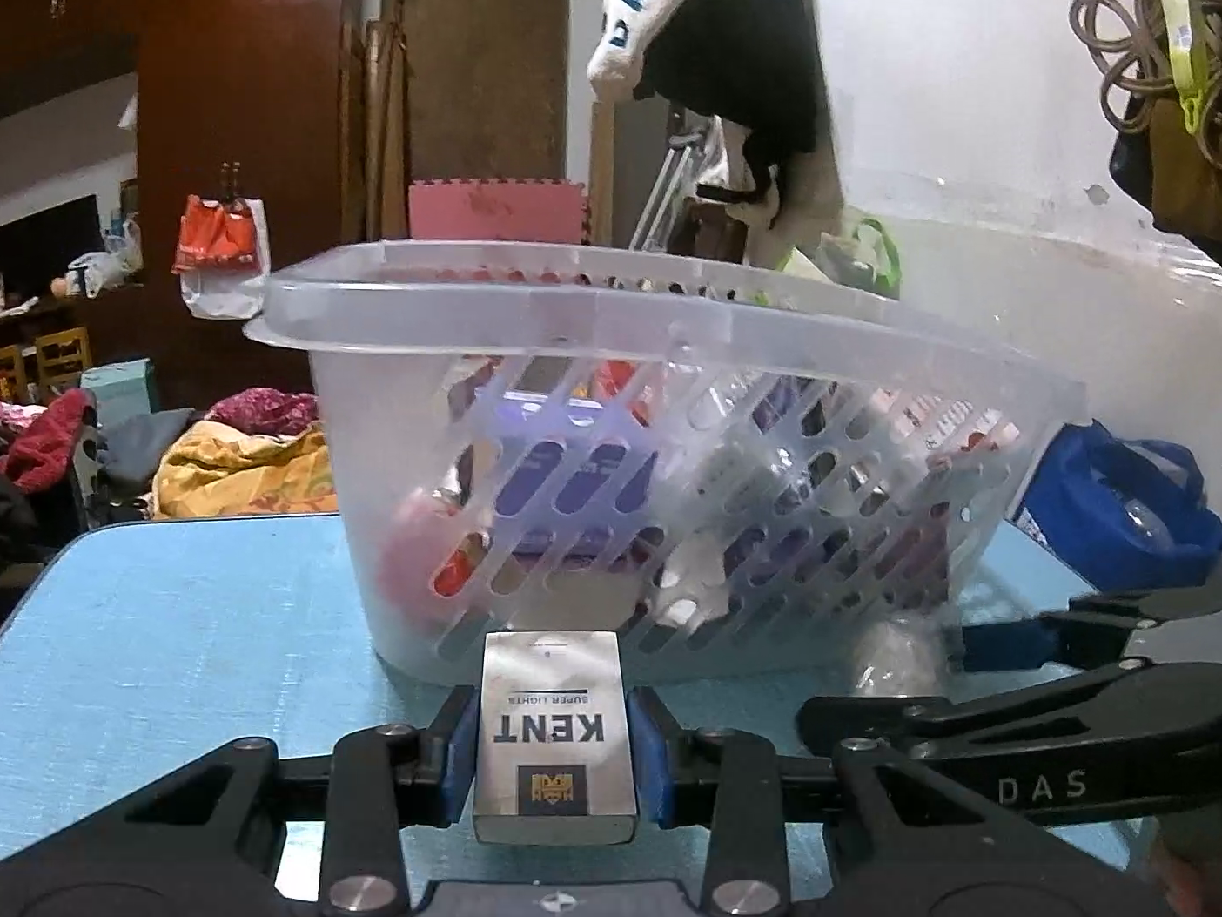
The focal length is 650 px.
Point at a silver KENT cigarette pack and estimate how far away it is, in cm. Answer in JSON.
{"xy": [553, 774], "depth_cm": 13.3}
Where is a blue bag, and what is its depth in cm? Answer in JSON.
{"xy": [1096, 519], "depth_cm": 48.4}
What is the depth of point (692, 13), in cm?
85.7
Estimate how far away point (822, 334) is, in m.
0.144
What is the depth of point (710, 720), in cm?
20.7
